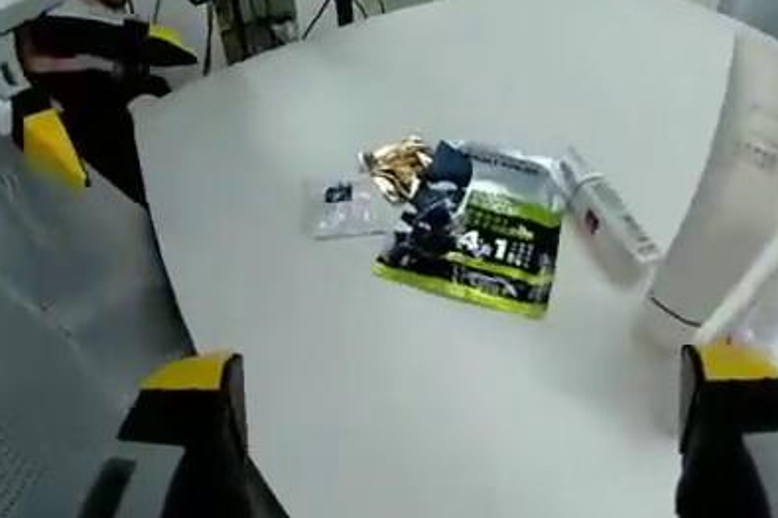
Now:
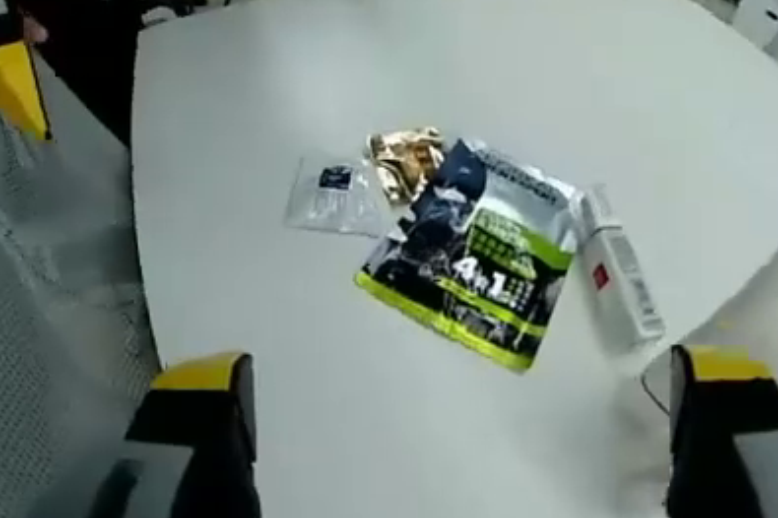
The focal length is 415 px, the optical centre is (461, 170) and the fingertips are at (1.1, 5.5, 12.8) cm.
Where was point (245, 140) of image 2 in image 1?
[252, 179]
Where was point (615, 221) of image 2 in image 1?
[595, 173]
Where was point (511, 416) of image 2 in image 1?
[531, 358]
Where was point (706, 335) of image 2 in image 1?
[686, 227]
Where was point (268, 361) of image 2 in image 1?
[301, 355]
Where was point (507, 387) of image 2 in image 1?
[525, 333]
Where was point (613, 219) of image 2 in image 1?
[592, 173]
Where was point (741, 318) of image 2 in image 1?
[710, 200]
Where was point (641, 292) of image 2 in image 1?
[630, 225]
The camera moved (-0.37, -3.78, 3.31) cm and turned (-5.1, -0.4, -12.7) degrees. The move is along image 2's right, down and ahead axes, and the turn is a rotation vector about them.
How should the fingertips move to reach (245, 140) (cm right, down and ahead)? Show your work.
Match in image 1: (252, 179)
Lens distortion: noticeable, but triangulation still works here
With the camera's turn undone = (252, 179) rotated by (5.1, 0.4, 12.7) degrees = (261, 96)
Shift in y = 96 - 140 = -44 px
Pixels from centre = 96 - 170 = -74 px
Depth = (focal length × move down - pixels from centre × move ahead) / shift = (415 × (-3.78) - (-74) × 3.31) / (-44) = (-1568.7 - (-244.94)) / (-44) = -1323.76 / (-44) = 30.1 cm
Right of the camera ≈ -17.4 cm
Down from the camera ≈ -2.4 cm
From the fingertips = (right, down, depth) - fingertips = (-17.4, -2.4, 30.1) - (1.1, 5.5, 12.8) = (-18.5, -7.9, 17.3) cm
Would the fingertips close on that exact spot? no
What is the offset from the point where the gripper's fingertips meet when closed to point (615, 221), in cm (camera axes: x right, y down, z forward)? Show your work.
Match in image 1: (595, 173)
Lens distortion: small
With the camera's turn undone = (595, 173) rotated by (5.1, 0.4, 12.7) degrees = (598, 166)
Shift in y = 166 - 221 = -55 px
Pixels from centre = 166 - 170 = -4 px
Depth = (focal length × move down - pixels from centre × move ahead) / shift = (415 × (-3.78) - (-4) × 3.31) / (-55) = (-1568.7 - (-13.24)) / (-55) = -1555.46 / (-55) = 28.3 cm
Right of the camera ≈ 11.2 cm
Down from the camera ≈ 3.7 cm
From the fingertips = (right, down, depth) - fingertips = (11.2, 3.7, 28.3) - (1.1, 5.5, 12.8) = (10.1, -1.8, 15.5) cm
Would the fingertips close on that exact spot? no
